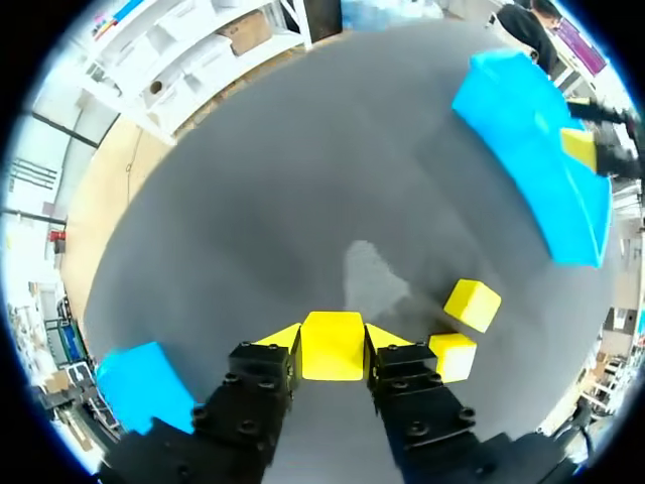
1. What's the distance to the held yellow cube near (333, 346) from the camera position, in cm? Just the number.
10.1
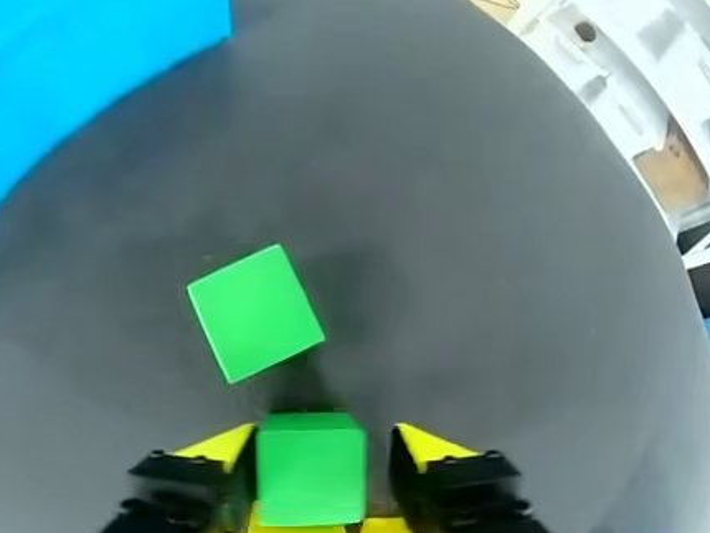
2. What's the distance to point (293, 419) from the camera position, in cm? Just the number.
9.4
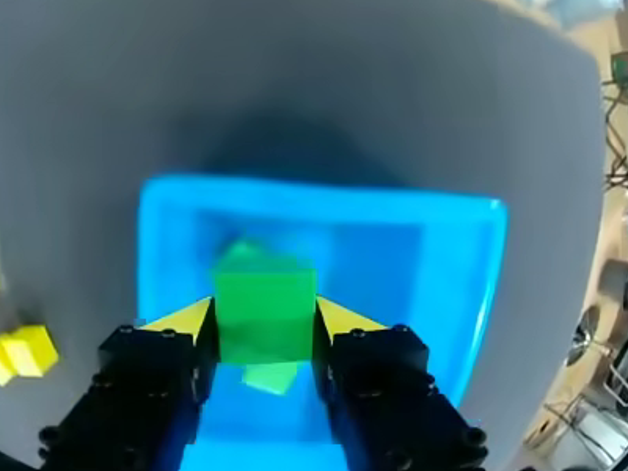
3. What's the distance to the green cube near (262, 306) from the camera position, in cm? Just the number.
10.1
